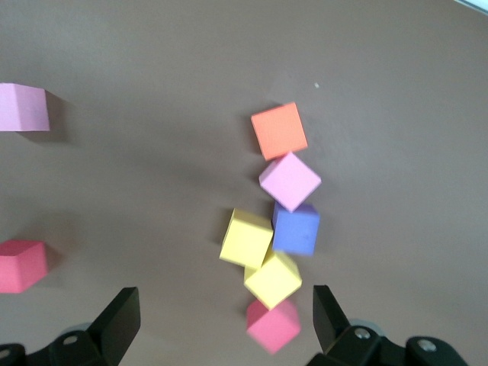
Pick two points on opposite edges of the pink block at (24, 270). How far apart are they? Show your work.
Actual size ≈ 7.9 cm
Edge pixels: (24, 241), (24, 290)
Size in the image = 290 - 241 = 49 px
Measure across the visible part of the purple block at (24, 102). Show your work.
Actual size ≈ 6.3 cm
Edge pixels: (24, 85), (24, 130)
Size in the image = 130 - 85 = 45 px
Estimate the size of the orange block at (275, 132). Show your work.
Actual size ≈ 5.9 cm
Edge pixels: (257, 138), (301, 124)
Size in the image = sqrt((301 - 257)^2 + (138 - 124)^2) = 46 px
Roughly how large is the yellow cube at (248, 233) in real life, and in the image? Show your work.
Actual size ≈ 7.9 cm
Edge pixels: (239, 264), (255, 215)
Size in the image = sqrt((255 - 239)^2 + (264 - 215)^2) = 52 px
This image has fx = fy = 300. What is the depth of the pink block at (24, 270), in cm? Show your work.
Depth = focal length * actual size / size in the image = 300 * 7.9 / 49 = 48.4 cm
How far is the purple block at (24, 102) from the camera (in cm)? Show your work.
Depth = focal length * actual size / size in the image = 300 * 6.3 / 45 = 42.0 cm
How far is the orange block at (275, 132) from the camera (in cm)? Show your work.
Depth = focal length * actual size / size in the image = 300 * 5.9 / 46 = 38.5 cm
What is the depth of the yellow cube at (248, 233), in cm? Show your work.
Depth = focal length * actual size / size in the image = 300 * 7.9 / 52 = 45.6 cm
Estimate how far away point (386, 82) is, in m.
0.429
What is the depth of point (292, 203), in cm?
41.2
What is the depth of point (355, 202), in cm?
46.5
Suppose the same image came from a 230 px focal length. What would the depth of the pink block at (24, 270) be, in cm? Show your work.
Depth = focal length * actual size / size in the image = 230 * 7.9 / 49 = 37.1 cm
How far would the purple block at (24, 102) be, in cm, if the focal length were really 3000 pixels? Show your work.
Depth = focal length * actual size / size in the image = 3000 * 6.3 / 45 = 420.0 cm
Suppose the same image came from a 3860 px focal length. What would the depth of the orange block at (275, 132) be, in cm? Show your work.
Depth = focal length * actual size / size in the image = 3860 * 5.9 / 46 = 495.1 cm
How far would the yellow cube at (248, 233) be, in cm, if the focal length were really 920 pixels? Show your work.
Depth = focal length * actual size / size in the image = 920 * 7.9 / 52 = 139.8 cm
